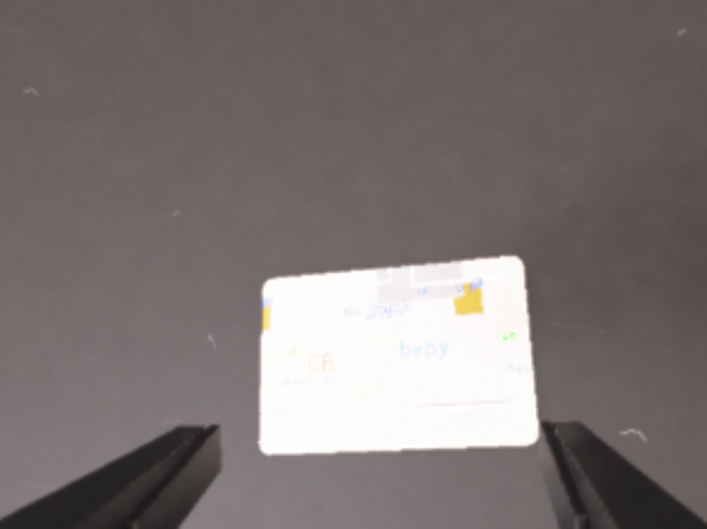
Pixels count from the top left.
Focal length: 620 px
The spot at column 167, row 366 — depth? [m] -> 0.223 m
The card at column 397, row 359 and the spot at column 74, row 326: which one is nearer to the camera? -> the card at column 397, row 359
What's farther from the viewpoint: the spot at column 399, row 288 or the spot at column 51, row 387? -> the spot at column 51, row 387
Need depth of the spot at column 565, row 10 from the camera. [m] -> 0.192 m
